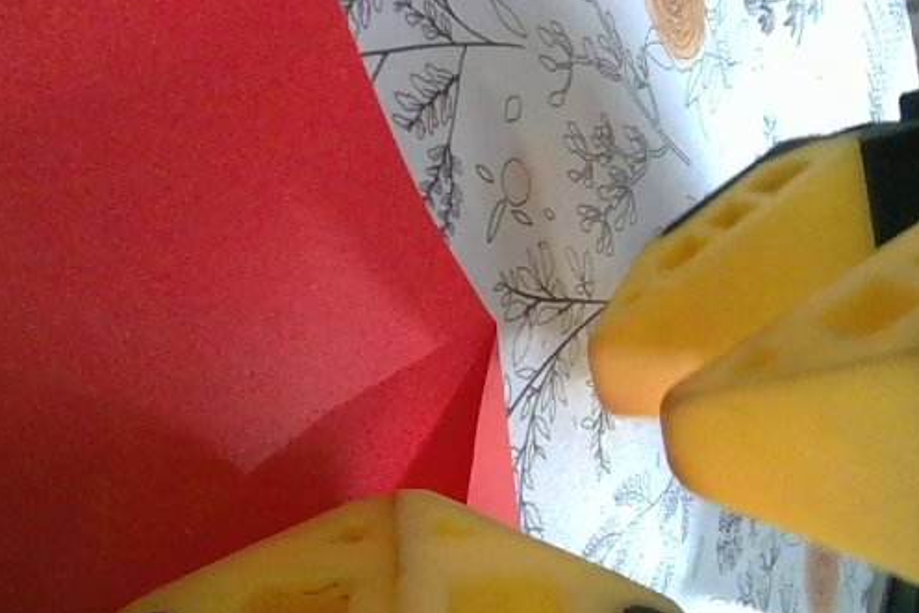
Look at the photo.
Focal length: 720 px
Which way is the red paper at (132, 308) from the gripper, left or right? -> Easy: left.
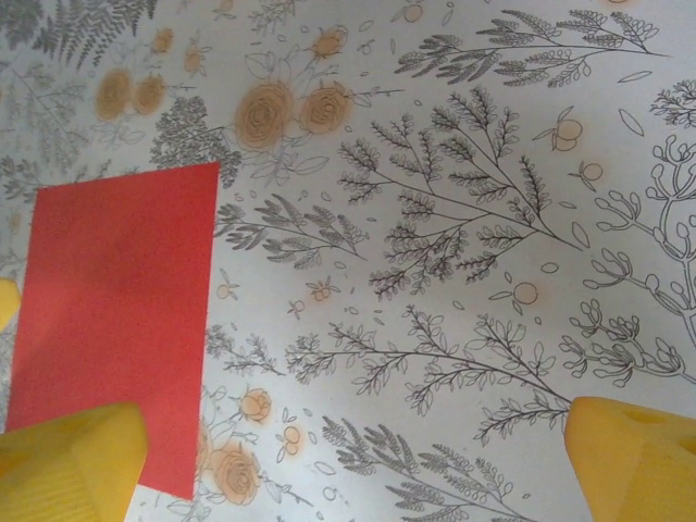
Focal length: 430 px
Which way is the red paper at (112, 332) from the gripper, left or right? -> Easy: left.
